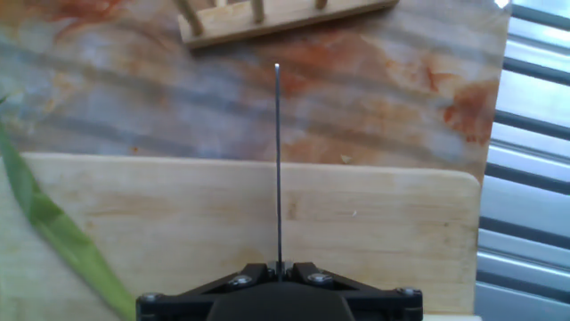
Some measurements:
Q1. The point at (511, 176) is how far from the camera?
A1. Its depth is about 29.8 centimetres.

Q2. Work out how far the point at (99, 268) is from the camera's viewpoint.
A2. That's 27.5 centimetres.

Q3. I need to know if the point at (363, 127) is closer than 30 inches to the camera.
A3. Yep.

